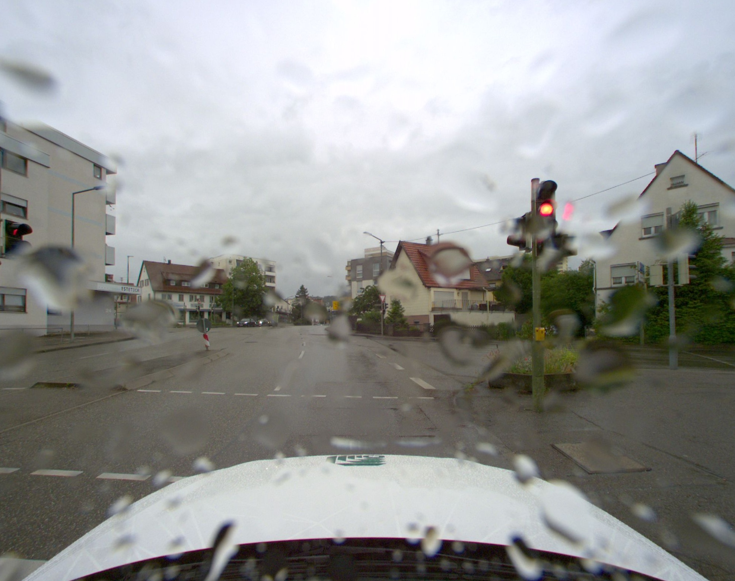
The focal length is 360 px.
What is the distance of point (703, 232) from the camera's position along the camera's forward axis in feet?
65.1

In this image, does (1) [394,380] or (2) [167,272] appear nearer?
(1) [394,380]

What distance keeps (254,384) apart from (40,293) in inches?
983

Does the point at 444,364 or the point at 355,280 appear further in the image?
the point at 355,280

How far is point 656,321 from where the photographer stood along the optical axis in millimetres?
19884

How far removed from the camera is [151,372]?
8.59 m

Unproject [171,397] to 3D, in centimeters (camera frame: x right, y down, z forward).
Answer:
(-379, 204, 667)

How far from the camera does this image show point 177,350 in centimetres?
1375

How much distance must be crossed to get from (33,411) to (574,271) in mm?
31856

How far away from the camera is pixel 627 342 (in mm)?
20651

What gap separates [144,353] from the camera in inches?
567

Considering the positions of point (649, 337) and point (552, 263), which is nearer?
point (649, 337)

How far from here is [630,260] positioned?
77.0ft

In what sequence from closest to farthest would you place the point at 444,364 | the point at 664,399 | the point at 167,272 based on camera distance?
1. the point at 664,399
2. the point at 444,364
3. the point at 167,272

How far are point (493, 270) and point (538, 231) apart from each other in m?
53.3

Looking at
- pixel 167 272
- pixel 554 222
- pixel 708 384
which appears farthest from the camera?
pixel 167 272

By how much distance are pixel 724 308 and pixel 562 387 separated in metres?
18.2

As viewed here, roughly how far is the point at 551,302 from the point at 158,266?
2818 inches

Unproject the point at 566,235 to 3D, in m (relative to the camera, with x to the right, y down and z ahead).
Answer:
(2.91, -0.78, 5.54)

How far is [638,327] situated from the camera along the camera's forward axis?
2035 centimetres

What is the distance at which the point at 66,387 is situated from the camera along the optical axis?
23.3 ft

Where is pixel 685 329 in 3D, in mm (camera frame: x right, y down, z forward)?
(16114, 2003, 19088)

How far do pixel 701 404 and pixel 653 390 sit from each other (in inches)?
43.0
